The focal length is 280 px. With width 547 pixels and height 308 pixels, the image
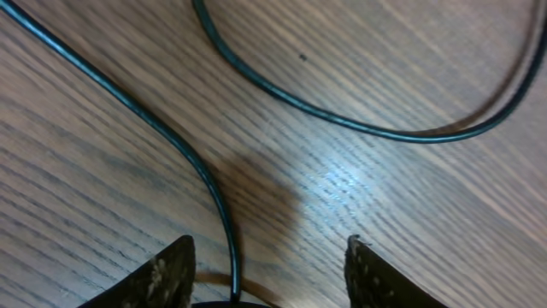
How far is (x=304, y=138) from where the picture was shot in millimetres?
129

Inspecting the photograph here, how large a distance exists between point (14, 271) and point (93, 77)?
90 millimetres

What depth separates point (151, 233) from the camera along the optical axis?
0.407ft

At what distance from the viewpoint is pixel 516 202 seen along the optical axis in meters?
0.15

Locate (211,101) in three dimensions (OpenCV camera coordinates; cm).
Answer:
(-2.8, -2.4, 12.3)

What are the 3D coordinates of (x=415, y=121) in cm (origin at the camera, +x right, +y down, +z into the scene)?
(6.9, -1.7, 13.6)

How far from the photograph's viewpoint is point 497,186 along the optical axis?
14.4 cm

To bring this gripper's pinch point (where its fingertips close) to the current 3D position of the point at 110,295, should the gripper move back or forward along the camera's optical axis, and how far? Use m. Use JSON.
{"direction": "back", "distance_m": 0.038}

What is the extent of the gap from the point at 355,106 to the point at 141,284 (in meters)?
0.11

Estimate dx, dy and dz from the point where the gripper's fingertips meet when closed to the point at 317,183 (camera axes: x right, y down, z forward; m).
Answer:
(0.021, -0.020, 0.036)

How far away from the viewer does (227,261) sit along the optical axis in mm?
129

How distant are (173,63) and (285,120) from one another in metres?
0.06

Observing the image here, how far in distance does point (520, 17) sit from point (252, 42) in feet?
0.45

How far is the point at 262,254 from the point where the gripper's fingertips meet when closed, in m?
0.04

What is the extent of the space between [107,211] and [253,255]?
0.223 feet

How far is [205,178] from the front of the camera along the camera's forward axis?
0.12m

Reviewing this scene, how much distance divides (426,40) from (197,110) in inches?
4.50

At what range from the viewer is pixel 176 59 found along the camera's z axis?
0.394 feet

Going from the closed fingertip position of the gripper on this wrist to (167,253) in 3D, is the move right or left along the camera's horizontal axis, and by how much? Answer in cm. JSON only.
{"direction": "left", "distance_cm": 2.9}

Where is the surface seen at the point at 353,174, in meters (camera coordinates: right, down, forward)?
(0.038, 0.010, 0.133)

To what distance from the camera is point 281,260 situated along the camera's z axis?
13.2 cm

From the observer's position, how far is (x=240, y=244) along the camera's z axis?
0.13 m

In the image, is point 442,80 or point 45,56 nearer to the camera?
point 45,56

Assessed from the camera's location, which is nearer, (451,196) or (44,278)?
(44,278)
